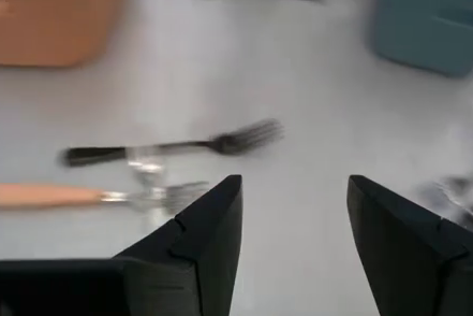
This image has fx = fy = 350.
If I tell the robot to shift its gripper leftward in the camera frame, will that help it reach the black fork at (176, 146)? Yes
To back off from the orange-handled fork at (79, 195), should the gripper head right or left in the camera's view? Right
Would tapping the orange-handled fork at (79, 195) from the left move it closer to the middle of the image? Yes
